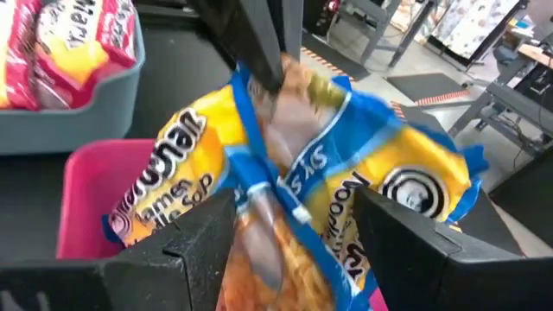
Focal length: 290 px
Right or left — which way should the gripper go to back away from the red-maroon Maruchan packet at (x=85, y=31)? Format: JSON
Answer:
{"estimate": "right"}
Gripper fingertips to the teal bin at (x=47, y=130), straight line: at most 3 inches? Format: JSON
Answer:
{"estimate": false}
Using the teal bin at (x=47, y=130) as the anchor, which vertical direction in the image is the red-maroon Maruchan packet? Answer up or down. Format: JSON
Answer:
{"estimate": "up"}
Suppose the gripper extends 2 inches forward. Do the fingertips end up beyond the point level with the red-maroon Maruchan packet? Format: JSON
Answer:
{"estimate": false}
